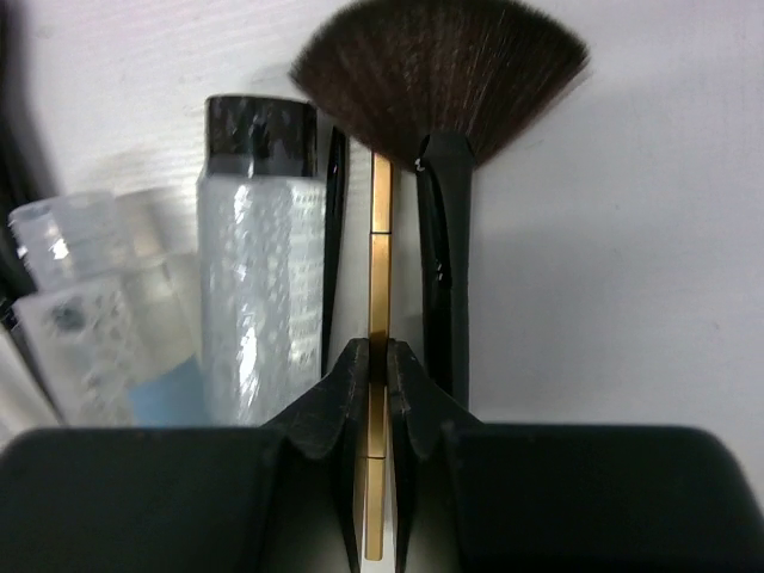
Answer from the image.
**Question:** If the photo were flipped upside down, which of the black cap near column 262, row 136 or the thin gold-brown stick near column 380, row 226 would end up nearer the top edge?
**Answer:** the thin gold-brown stick

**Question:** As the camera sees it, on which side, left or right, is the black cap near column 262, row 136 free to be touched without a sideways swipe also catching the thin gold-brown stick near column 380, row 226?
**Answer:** left

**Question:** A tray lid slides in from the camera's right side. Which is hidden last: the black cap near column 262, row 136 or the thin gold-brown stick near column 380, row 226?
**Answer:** the black cap

